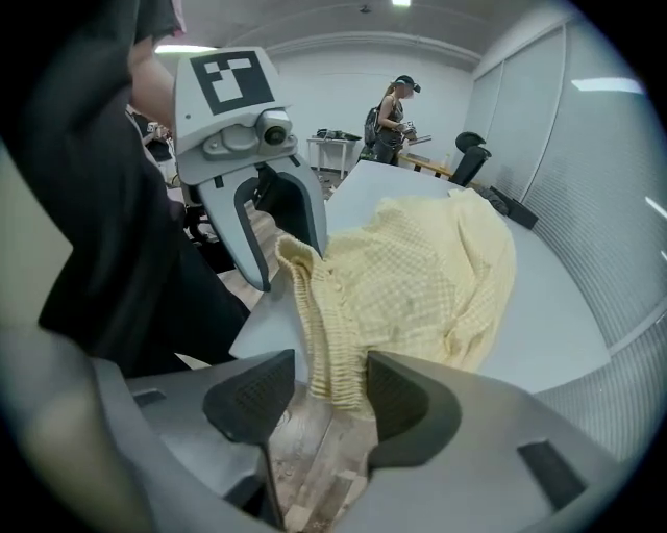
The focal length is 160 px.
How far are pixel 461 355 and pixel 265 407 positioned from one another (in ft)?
0.523

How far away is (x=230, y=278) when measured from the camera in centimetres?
113.3

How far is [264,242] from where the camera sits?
4.700 ft

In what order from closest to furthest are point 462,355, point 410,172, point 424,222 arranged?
point 462,355 < point 424,222 < point 410,172

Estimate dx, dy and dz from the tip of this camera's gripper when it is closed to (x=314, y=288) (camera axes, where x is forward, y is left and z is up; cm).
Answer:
(1.7, 0.9, 4.0)

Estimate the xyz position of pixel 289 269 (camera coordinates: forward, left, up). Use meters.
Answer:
(0.131, 0.039, 0.003)

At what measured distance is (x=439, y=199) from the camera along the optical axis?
0.393 meters

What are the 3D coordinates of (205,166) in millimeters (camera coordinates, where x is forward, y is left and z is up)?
(80, 90, 75)

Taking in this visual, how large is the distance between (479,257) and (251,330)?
316 millimetres

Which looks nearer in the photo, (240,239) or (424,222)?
(240,239)

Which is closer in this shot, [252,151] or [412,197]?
[252,151]

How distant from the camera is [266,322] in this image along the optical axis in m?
0.147

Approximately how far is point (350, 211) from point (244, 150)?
0.722ft

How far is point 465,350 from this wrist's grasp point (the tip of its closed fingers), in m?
0.129

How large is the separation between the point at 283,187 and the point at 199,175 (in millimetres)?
71

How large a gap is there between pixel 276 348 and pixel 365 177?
52.8 centimetres

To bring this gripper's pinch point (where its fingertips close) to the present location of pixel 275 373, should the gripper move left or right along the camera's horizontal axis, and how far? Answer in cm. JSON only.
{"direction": "left", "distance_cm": 2.6}

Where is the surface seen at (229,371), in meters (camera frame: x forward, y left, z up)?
(0.059, 0.049, -0.046)

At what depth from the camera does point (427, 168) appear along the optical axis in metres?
1.212

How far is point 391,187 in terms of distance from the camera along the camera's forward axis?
412mm

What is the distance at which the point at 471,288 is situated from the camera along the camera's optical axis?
15.2cm

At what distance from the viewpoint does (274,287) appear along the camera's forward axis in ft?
0.567

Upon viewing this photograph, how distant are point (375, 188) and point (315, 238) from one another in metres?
0.334

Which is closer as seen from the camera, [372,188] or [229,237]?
[229,237]

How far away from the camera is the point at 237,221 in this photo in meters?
0.100

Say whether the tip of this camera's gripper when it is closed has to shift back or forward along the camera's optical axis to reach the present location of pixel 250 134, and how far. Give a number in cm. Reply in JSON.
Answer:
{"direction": "back", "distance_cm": 2.2}

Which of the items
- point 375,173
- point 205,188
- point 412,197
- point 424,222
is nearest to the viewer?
point 205,188
